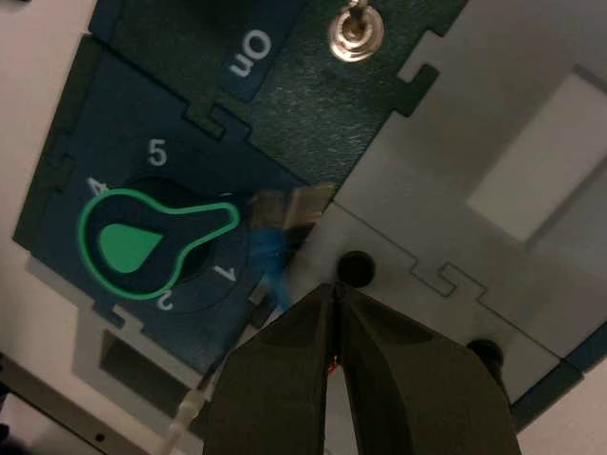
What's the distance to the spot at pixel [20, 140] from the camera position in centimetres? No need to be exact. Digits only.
27
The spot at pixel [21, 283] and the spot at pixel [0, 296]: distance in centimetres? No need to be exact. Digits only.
3
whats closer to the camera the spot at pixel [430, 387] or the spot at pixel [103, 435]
spot at pixel [430, 387]
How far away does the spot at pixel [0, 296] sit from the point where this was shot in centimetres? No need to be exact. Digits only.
32
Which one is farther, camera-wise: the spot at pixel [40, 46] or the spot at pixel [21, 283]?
spot at pixel [21, 283]
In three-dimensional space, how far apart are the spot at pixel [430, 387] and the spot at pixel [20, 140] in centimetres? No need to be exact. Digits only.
31
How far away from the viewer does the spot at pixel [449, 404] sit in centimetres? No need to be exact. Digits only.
7
